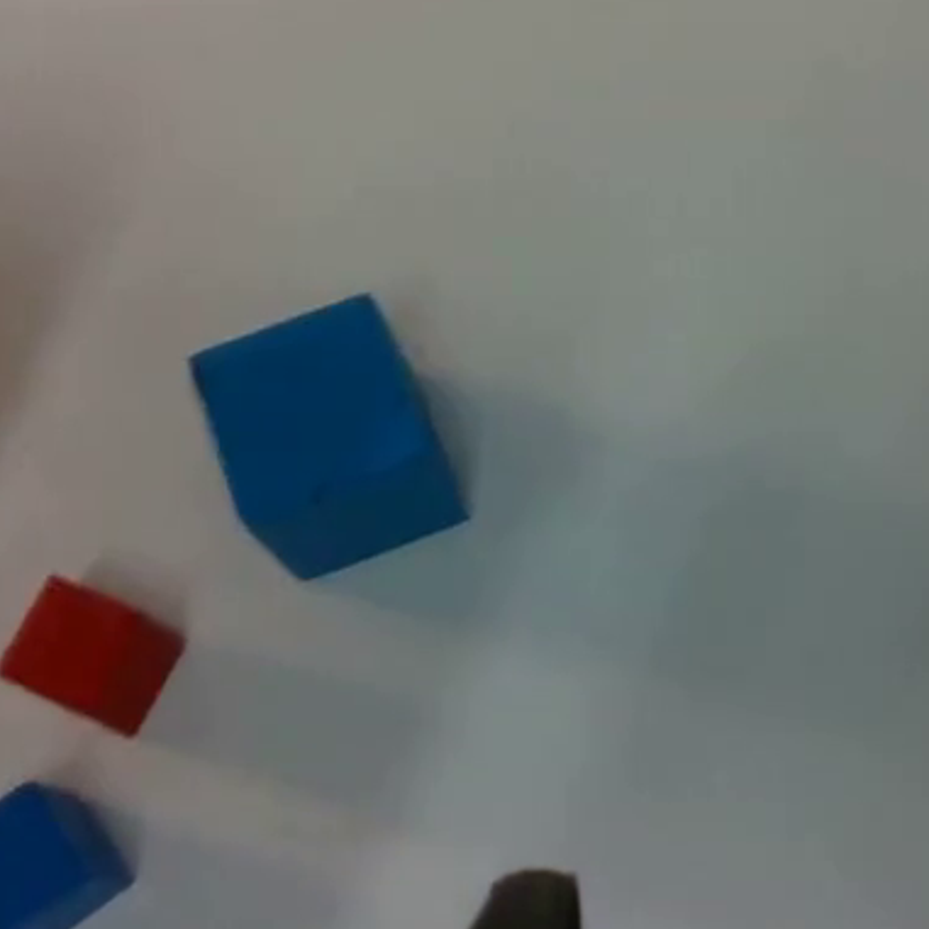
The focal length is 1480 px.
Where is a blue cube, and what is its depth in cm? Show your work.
Position in the image: (325, 432)
Opposite edges: (282, 322), (373, 557)
Size in the image = √((373 - 282)² + (557 - 322)²) = 252 px
True size ≈ 6.7 cm
Depth = focal length · true size / size in the image = 1480 · 6.7 / 252 = 39.3 cm
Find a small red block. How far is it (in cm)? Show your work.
Position in the image: (91, 657)
Opposite edges: (25, 619), (162, 688)
Size in the image = √((162 - 25)² + (688 - 619)²) = 153 px
True size ≈ 3.9 cm
Depth = focal length · true size / size in the image = 1480 · 3.9 / 153 = 37.7 cm
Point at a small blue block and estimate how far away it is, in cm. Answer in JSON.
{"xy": [28, 864], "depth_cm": 36.2}
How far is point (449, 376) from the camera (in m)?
0.42
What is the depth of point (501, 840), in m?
0.38
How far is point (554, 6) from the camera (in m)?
0.46
